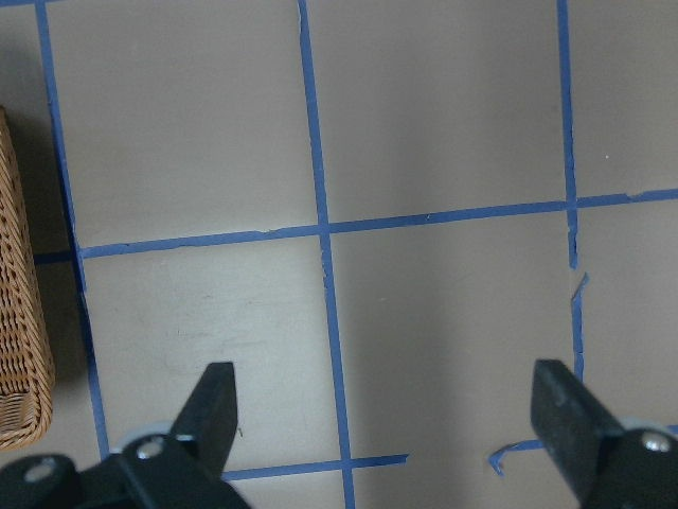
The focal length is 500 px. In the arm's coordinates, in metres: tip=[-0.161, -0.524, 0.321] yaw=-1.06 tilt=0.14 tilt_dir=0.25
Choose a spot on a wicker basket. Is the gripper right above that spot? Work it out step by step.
Wicker basket: at (27, 365)
Spot straight below the gripper: (356, 269)
Offset right in the image ≈ -0.288 m
Offset up in the image ≈ -0.074 m
Image right, in the arm's axes = (cos(yaw), sin(yaw)) = (cos(-1.06), sin(-1.06)) = (0.489, -0.872)
Image up, in the arm's axes = (-sin(yaw), cos(yaw)) = (0.872, 0.489)
Move = offset right × image right + offset up × image up = -0.288 × (0.489, -0.872) + (-0.074) × (0.872, 0.489) = (-0.205, 0.215) m
Goal = tip + move = (-0.161, -0.524) + (-0.205, 0.215) = (-0.366, -0.309) m
Distance to move = √((-0.205)² + 0.215²) = 0.297 m
Lined up (within 0.02 m)? 0.297 ≥ 0.02, so no
